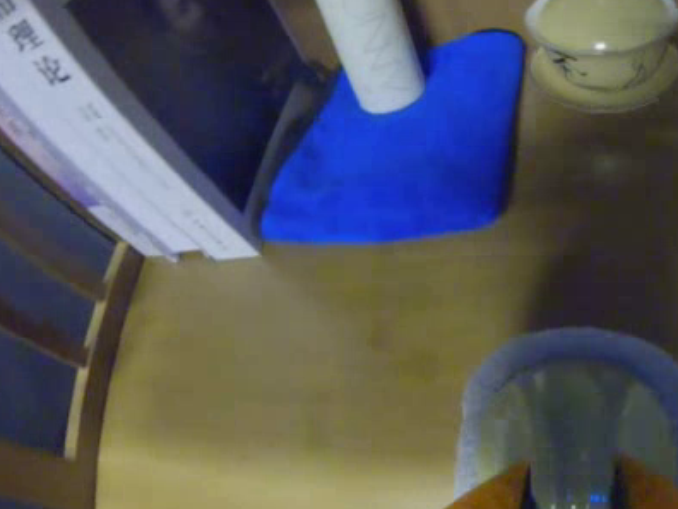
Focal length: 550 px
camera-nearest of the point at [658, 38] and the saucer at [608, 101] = point at [658, 38]
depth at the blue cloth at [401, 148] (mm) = 296
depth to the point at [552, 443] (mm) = 122
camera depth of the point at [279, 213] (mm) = 304
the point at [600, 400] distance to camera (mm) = 125
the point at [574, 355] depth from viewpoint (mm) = 141
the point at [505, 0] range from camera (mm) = 291
